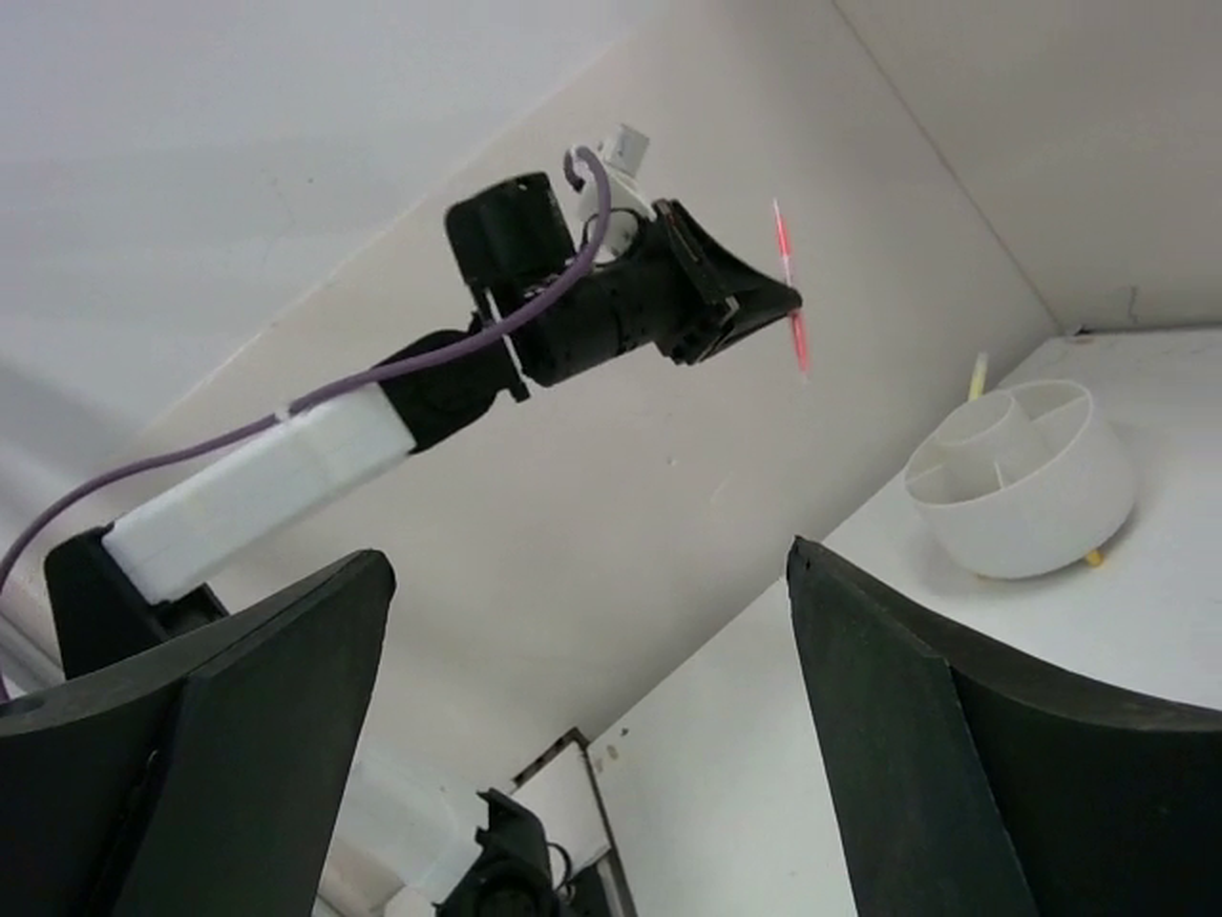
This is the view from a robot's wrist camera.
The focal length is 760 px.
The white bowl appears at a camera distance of 510 mm.
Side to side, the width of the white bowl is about 140 mm.
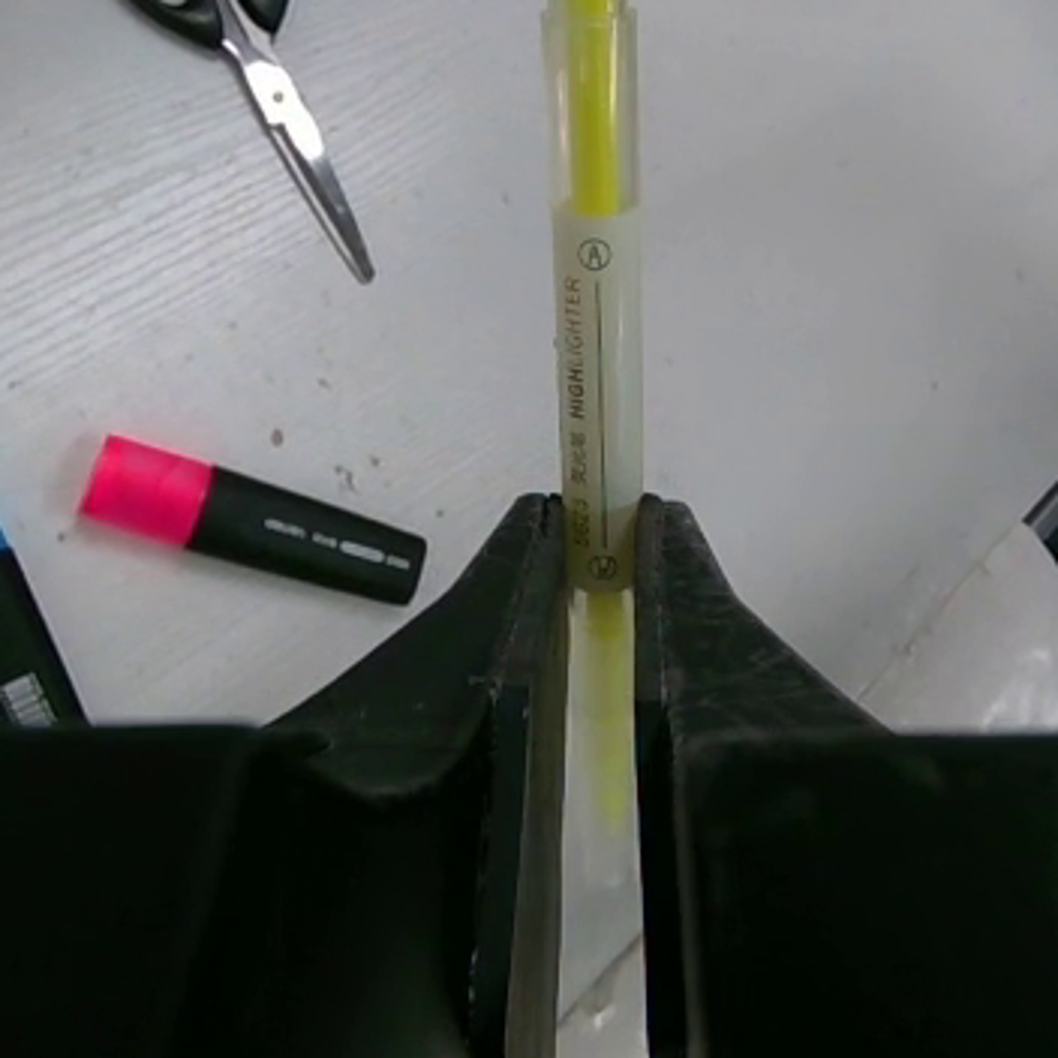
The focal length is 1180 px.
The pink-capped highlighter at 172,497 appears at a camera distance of 349 mm.
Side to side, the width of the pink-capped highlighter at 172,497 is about 25 mm.
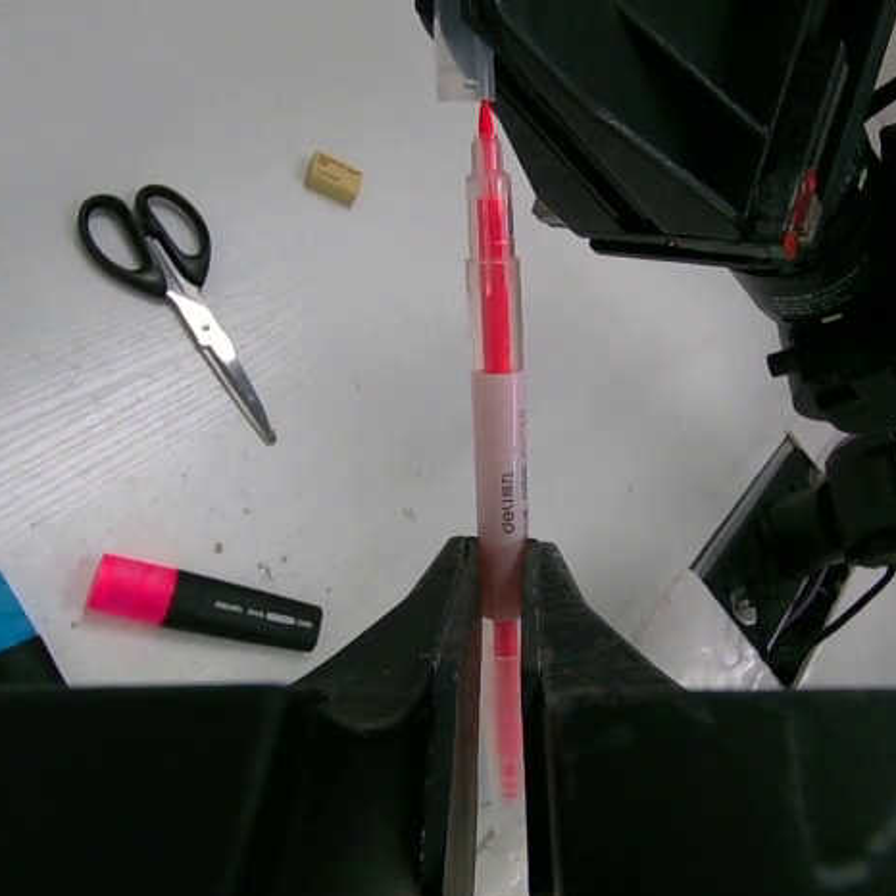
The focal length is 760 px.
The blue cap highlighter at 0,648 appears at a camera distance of 299 mm.
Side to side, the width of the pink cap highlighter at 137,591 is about 24 mm.
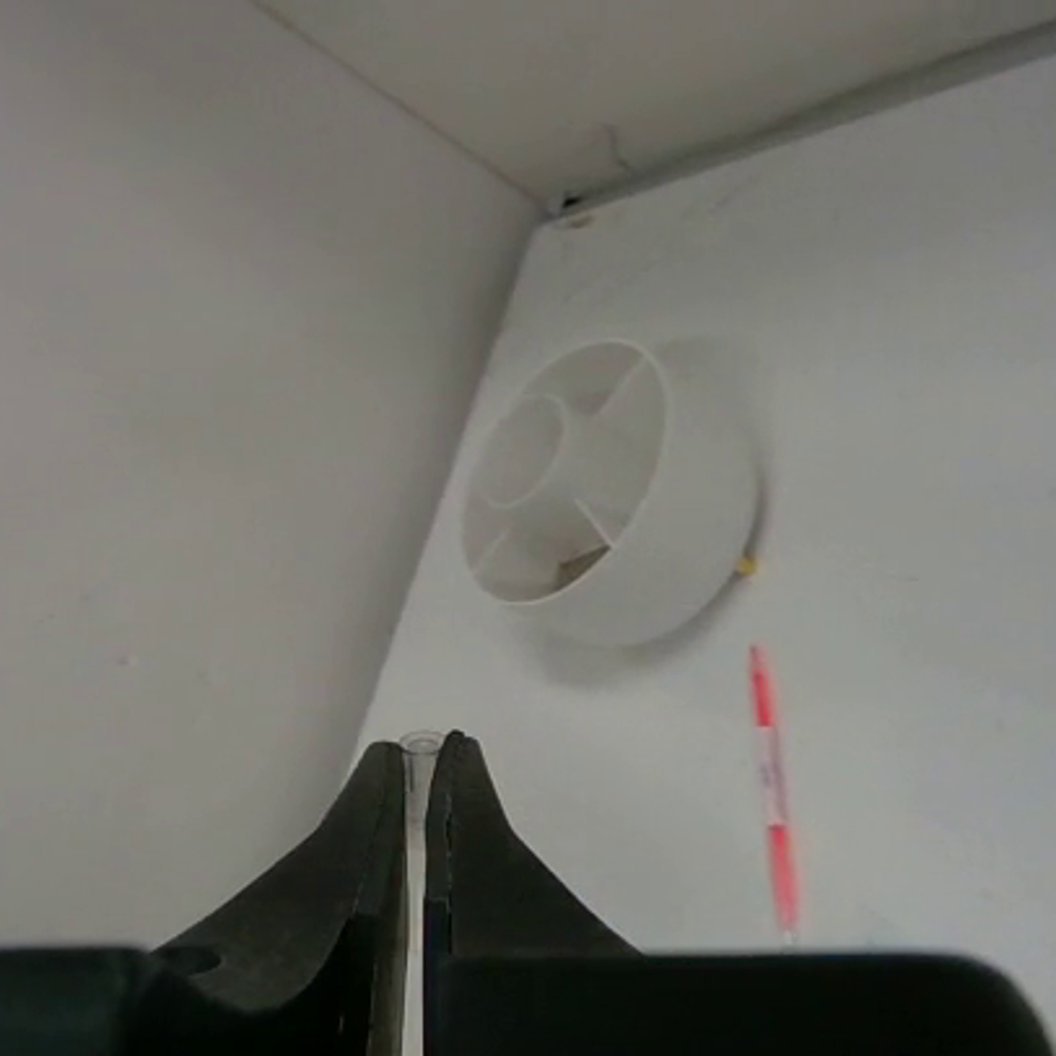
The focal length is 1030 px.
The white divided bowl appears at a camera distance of 502 mm.
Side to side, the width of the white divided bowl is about 144 mm.
